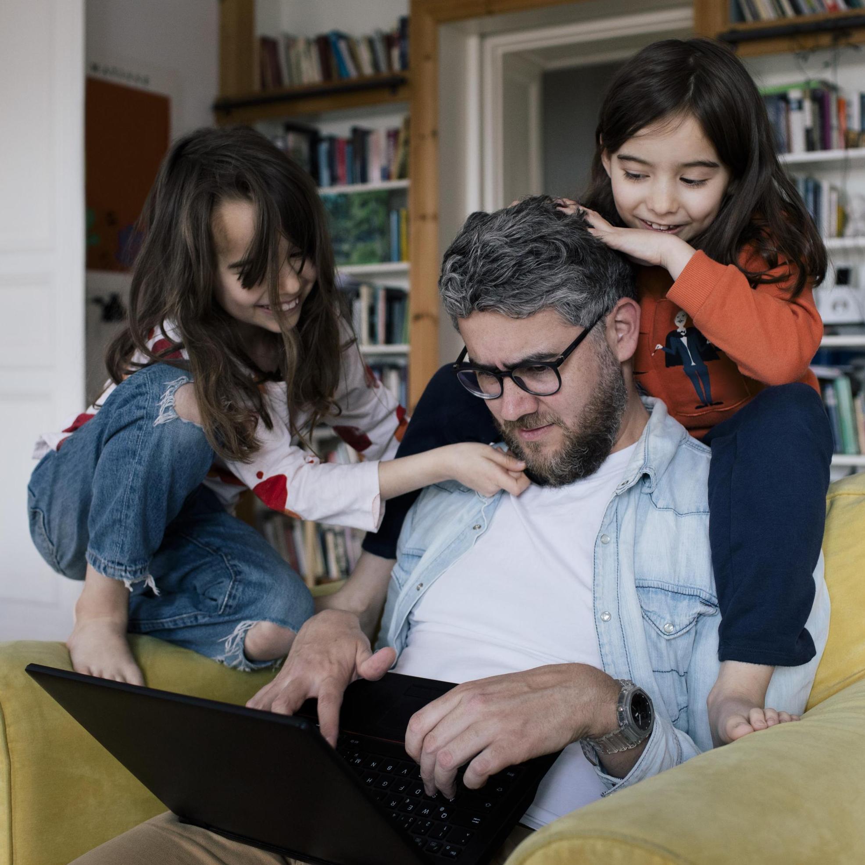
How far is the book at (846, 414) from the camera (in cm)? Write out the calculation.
Endpoints: (841, 374), (851, 454)
True span ≈ 31.4 cm
Apparent span = √((851 − 841)² + (454 − 374)²) = 81 px
Focal length ≈ 940 px
Distance from the camera = focal length × true span ÷ apparent span = 940 × 31.4 ÷ 81 = 364.4 cm
